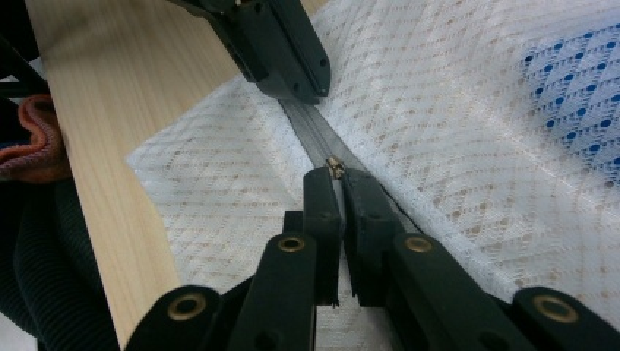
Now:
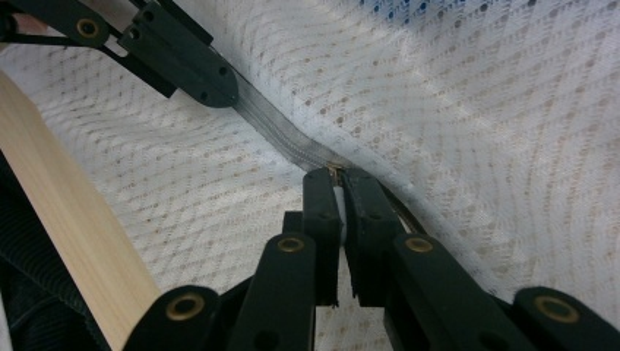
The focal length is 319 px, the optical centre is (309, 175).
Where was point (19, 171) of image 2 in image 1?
[106, 270]
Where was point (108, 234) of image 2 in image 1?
out of view
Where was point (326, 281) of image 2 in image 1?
on the gripper
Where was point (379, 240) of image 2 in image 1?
on the gripper
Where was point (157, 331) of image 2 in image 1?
on the gripper
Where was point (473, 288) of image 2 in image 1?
on the gripper
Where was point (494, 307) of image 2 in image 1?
on the gripper
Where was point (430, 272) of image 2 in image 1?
on the gripper
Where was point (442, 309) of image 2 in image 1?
on the gripper
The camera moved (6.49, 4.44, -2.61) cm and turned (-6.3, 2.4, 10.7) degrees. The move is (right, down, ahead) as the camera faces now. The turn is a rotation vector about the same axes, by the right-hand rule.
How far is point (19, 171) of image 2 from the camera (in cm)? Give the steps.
In image 1: (106, 270)
Lens distortion: small
Without the rotation = (106, 270) rotated by (6.3, -2.4, -10.7) degrees = (112, 272)
Shift in y = 272 − 171 = 101 px
Pixels from centre = 272 − 175 = 97 px
Depth = (focal length × move down − pixels from centre × move ahead) / shift = (319 × 4.44 − 97 × (-2.61)) / 101 = (1416.36 − (-253.17)) / 101 = 1669.53 / 101 = 16.5 cm
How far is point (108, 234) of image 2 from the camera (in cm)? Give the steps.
In image 1: out of view, so can't triangulate
Estimated depth ≈ 14.4 cm
